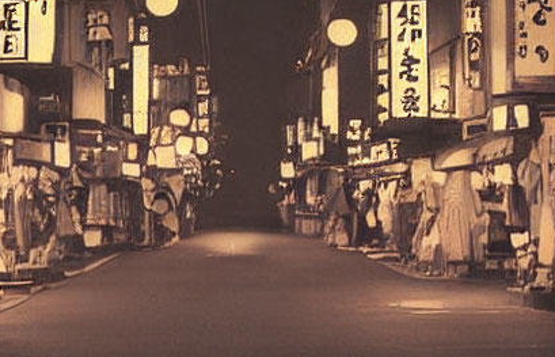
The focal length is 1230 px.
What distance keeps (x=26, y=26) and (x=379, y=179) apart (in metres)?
27.7

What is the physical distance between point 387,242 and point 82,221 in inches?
511

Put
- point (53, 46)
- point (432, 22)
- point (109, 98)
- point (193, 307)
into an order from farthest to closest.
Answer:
point (109, 98)
point (432, 22)
point (53, 46)
point (193, 307)

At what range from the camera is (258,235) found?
7803cm

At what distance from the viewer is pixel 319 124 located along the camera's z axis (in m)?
77.7

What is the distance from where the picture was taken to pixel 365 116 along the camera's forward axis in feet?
209

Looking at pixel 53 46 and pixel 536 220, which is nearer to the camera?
pixel 536 220

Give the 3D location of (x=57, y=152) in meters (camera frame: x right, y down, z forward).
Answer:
(-7.41, -0.87, 41.23)

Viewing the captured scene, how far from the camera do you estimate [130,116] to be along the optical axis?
189 ft

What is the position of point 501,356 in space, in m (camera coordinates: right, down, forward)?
(2.78, 2.21, 15.40)

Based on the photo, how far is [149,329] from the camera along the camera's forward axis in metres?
19.0

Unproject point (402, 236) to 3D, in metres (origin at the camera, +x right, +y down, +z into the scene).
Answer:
(4.27, 2.00, 42.35)

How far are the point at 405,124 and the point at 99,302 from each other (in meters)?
16.4

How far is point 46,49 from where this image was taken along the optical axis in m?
31.6

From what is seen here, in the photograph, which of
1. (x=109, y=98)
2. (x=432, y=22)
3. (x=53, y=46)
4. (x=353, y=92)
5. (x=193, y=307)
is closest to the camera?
(x=193, y=307)

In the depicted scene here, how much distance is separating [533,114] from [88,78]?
2703cm

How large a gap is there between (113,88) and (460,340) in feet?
145

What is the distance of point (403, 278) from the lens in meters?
32.6

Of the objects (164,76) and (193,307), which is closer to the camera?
(193,307)

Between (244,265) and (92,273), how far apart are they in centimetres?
547

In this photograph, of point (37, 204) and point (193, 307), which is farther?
point (37, 204)

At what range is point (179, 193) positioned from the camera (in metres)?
67.5

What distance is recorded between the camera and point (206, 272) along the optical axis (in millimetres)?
35564
